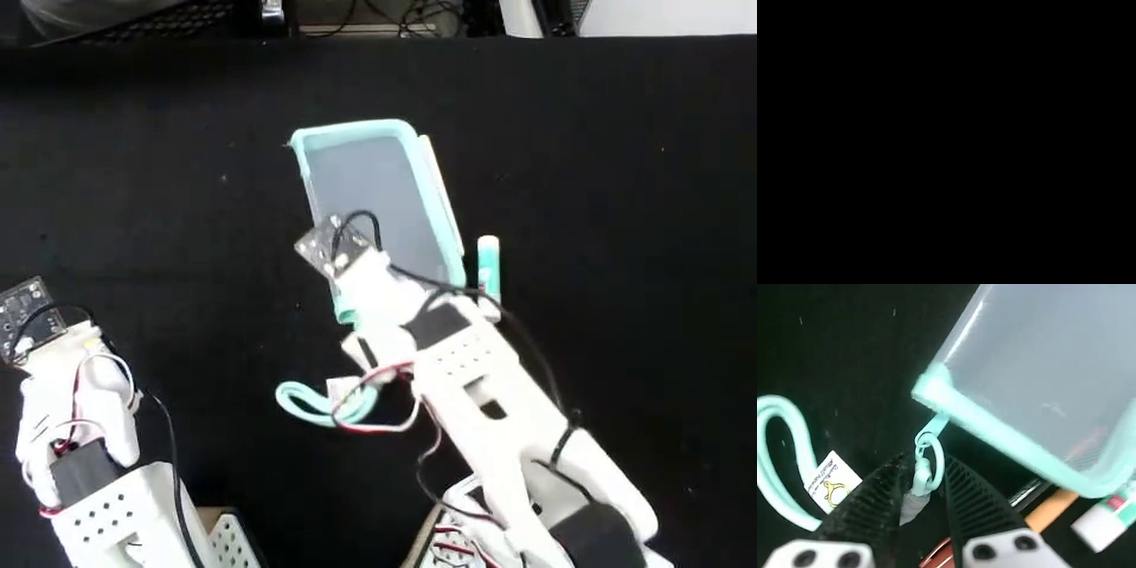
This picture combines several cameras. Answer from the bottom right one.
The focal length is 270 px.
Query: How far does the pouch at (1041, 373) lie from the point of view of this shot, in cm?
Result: 16.4 cm
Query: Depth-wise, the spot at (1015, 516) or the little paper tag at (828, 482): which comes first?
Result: the spot at (1015, 516)
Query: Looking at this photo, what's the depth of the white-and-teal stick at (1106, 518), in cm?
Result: 16.4 cm
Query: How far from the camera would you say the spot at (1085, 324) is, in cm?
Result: 16.6 cm
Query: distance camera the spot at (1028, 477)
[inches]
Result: 6.8 in
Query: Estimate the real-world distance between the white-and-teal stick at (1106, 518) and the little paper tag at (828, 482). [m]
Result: 0.168 m
